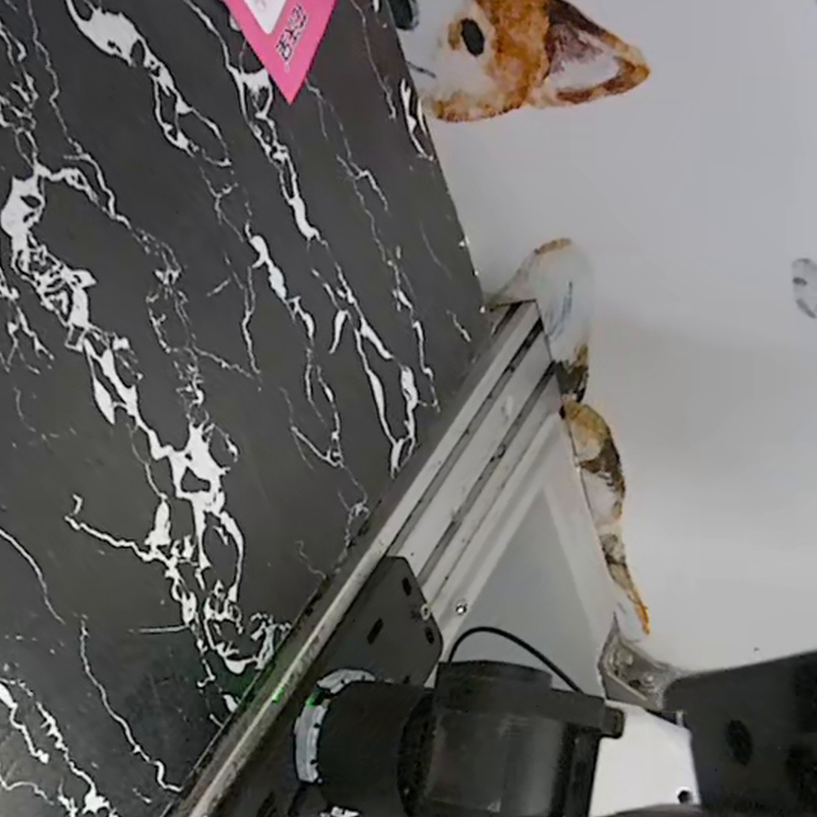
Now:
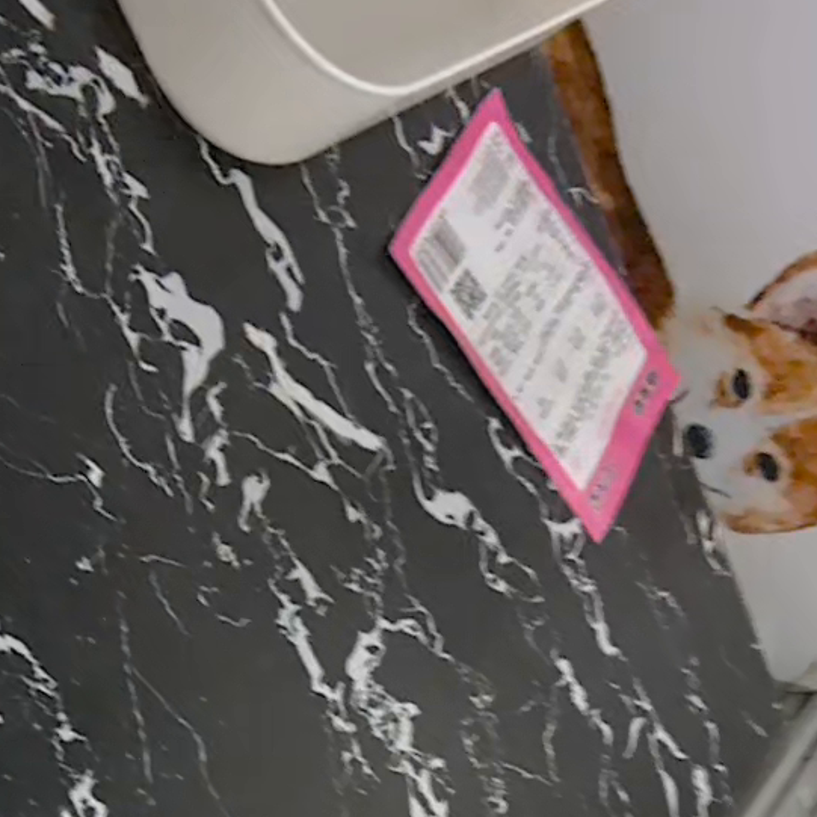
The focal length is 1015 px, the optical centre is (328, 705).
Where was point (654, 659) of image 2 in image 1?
[356, 247]
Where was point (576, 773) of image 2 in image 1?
[278, 366]
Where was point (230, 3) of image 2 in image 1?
out of view
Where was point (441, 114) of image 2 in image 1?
out of view
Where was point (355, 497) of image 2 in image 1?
out of view
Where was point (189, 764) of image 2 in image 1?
out of view
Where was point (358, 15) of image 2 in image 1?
out of view
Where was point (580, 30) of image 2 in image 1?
out of view
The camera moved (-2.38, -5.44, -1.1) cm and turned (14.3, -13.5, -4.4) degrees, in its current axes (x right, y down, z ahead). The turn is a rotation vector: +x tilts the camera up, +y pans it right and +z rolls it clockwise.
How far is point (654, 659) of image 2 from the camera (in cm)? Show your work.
Same point in image 1: (356, 247)
Lens distortion: small, but non-square pixels can throw off triangulation
Depth by eye ~ 52.7 cm
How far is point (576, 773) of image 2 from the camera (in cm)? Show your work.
Same point in image 1: (278, 366)
Lens distortion: small, but non-square pixels can throw off triangulation
Depth by eye ~ 48.9 cm
